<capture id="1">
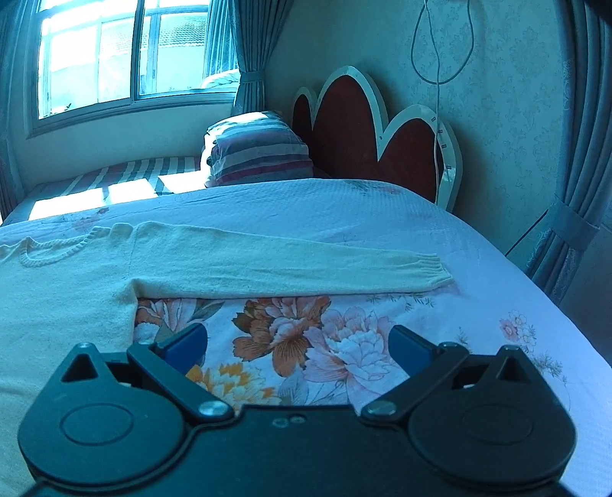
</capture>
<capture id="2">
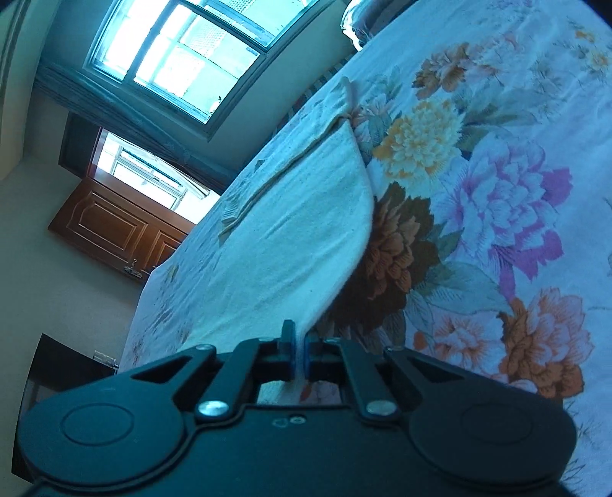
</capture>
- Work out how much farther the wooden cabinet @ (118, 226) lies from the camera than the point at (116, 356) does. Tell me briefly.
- Around 450 mm, I think.
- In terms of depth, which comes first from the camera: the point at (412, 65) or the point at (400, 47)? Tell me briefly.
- That's the point at (412, 65).
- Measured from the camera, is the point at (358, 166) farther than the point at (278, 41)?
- No.
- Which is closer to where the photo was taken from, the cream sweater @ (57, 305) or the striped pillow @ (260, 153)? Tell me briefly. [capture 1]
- The cream sweater is closer to the camera.
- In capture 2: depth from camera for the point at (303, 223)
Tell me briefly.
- 341 mm from the camera.
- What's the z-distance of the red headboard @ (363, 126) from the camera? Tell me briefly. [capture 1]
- 1114 mm or so.
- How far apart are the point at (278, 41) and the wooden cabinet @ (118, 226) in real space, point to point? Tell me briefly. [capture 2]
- 2207 mm or so.
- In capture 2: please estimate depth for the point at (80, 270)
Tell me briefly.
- It's roughly 2049 mm from the lens.
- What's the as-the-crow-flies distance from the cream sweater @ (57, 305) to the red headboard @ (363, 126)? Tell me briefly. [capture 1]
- 1215 mm or so.
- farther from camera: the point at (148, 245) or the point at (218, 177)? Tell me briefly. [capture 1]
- It's the point at (218, 177).
